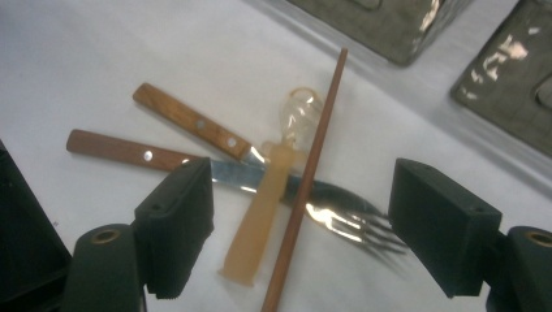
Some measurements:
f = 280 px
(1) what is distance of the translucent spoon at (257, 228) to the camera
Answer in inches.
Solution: Approximately 6.0 inches
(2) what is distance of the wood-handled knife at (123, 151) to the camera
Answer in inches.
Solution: Approximately 7.1 inches
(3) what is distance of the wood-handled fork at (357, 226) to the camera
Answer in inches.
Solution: Approximately 6.3 inches
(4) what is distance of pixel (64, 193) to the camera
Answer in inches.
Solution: Approximately 7.2 inches
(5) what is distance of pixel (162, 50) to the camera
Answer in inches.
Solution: Approximately 9.1 inches
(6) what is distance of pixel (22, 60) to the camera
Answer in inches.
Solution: Approximately 9.2 inches
